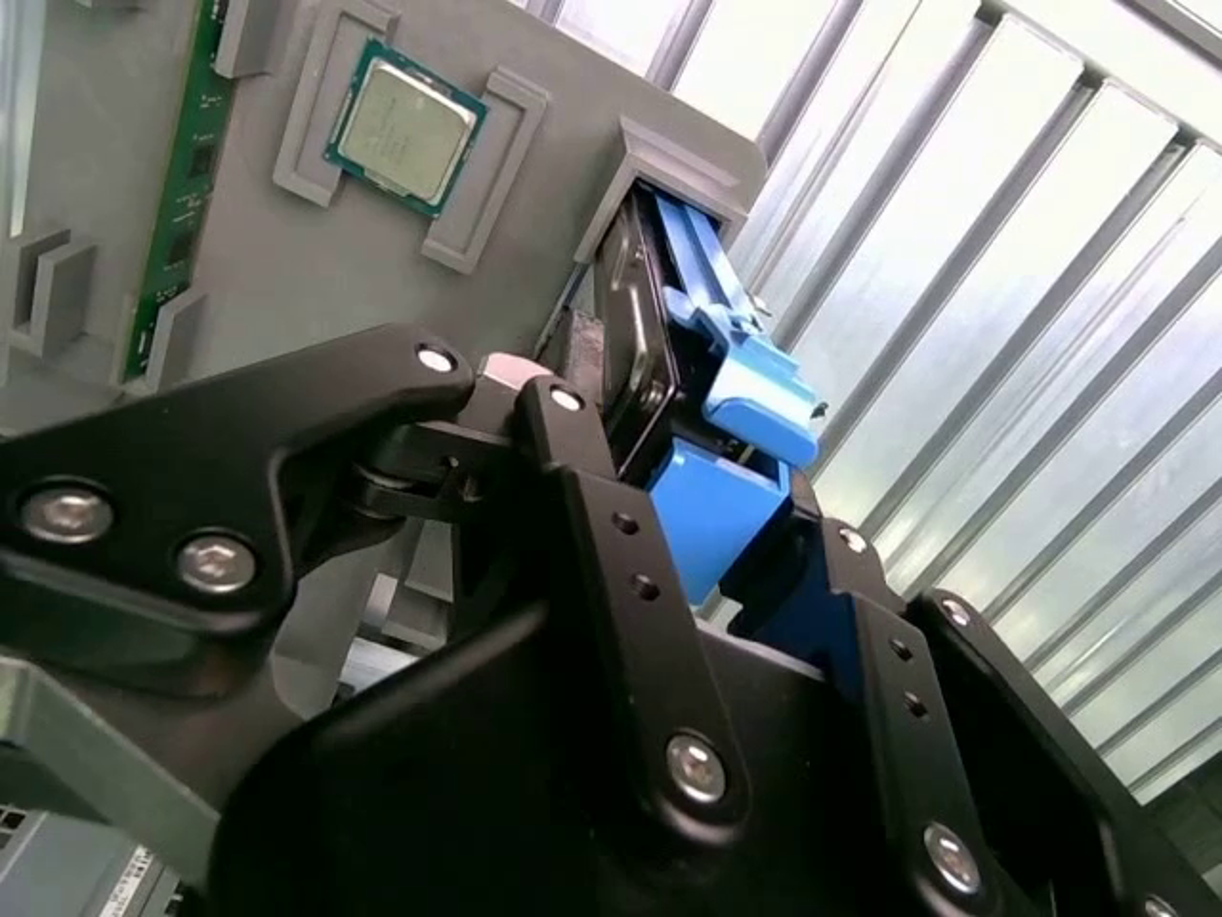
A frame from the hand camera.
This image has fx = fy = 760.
How wide is the square metal-capped processor chip @ [403, 113], so I know how far to open the claw, in inches?
1.4
For the fixture @ [249, 287] and the square metal-capped processor chip @ [403, 113], which is farther from the camera?
fixture
the depth at the disk @ [736, 411], in inches?
4.0
